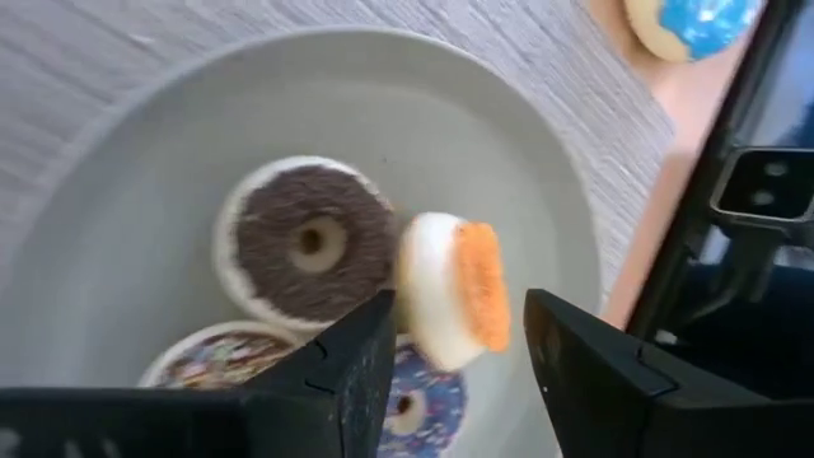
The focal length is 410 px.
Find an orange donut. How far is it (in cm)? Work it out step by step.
Position in the image: (452, 286)
Edge pixels: (438, 213), (463, 366)
Apparent span = sqrt((463 - 438)^2 + (366 - 213)^2) = 155 px
Physical span: about 4.6 cm
Distance = focal length * physical span / apparent span = 410 * 4.6 / 155 = 12.2 cm
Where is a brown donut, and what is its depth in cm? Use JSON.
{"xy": [303, 242], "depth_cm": 11.3}
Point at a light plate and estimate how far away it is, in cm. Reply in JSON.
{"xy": [116, 191], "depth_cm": 9.8}
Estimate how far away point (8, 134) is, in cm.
9.5
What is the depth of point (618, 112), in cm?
20.3
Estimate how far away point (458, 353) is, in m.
0.118
